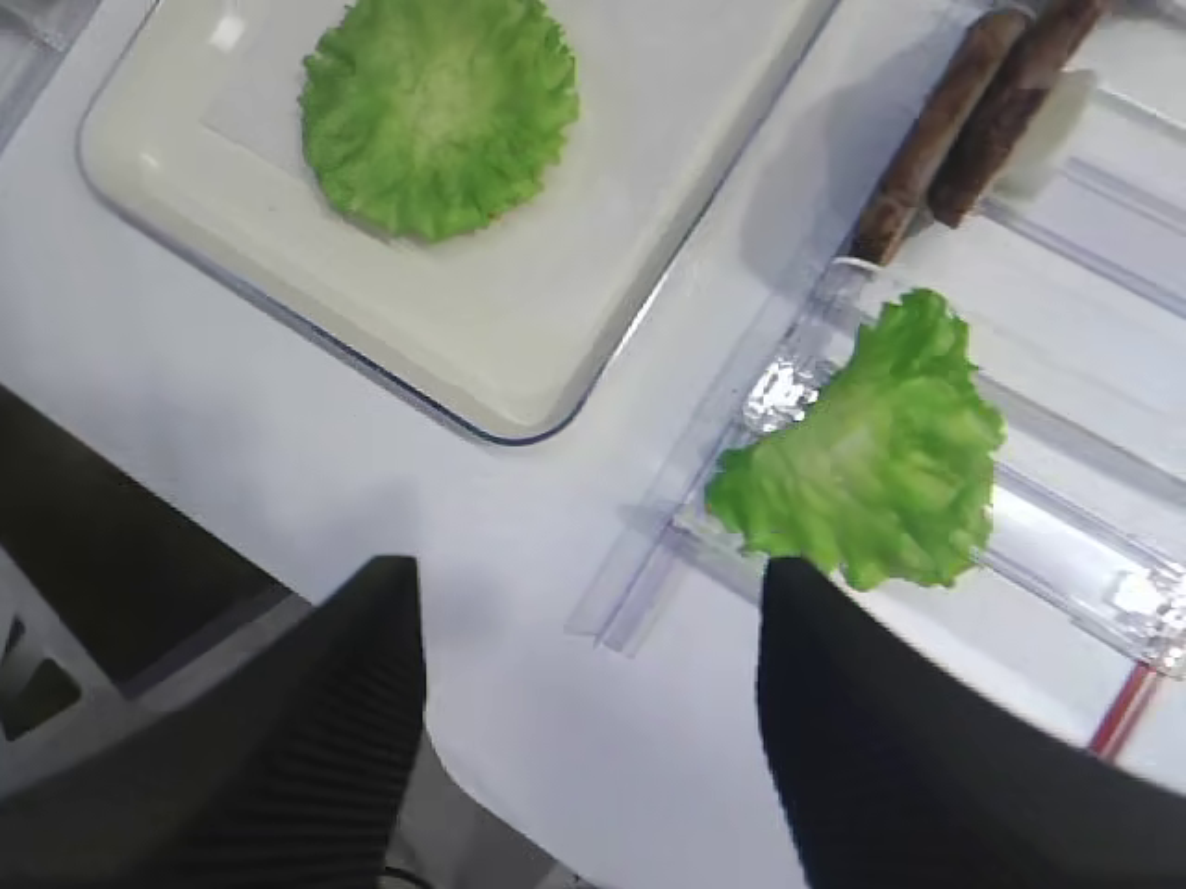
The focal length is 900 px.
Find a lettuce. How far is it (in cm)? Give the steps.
Location: (871, 489)
Edges: (819, 396), (972, 563)
Apparent size = √((972 − 819)² + (563 − 396)²) = 226 px
Physical size ≈ 7.0 cm
Distance = focal length × physical size ÷ apparent size = 900 × 7.0 ÷ 226 = 27.9 cm
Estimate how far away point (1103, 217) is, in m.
0.351
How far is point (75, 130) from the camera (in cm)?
41.9
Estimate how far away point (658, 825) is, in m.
0.341
